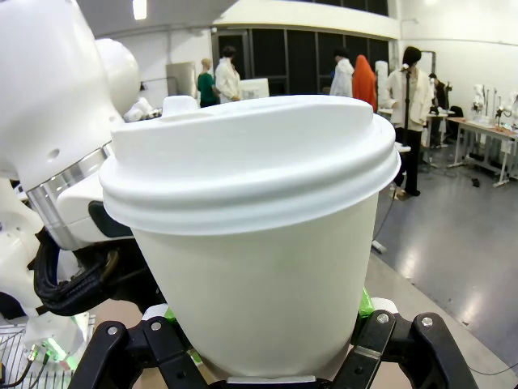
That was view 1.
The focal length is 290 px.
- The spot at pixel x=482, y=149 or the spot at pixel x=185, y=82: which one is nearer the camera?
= spot at pixel x=482, y=149
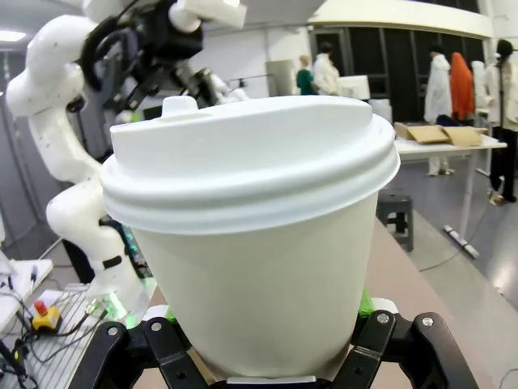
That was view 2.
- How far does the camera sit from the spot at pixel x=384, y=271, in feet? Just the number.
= 2.0
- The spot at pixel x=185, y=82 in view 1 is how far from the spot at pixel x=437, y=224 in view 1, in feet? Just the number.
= 17.0
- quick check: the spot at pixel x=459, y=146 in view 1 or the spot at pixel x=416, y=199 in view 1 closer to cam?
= spot at pixel x=416, y=199 in view 1
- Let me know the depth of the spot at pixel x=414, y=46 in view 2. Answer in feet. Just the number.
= 16.5
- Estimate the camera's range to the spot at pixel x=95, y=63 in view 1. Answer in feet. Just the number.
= 0.5
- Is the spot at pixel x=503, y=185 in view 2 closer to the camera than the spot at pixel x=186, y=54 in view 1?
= yes
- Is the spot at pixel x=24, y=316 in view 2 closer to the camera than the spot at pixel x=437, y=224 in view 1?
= yes
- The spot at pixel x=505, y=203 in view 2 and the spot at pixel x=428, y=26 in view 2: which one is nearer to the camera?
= spot at pixel x=505, y=203 in view 2
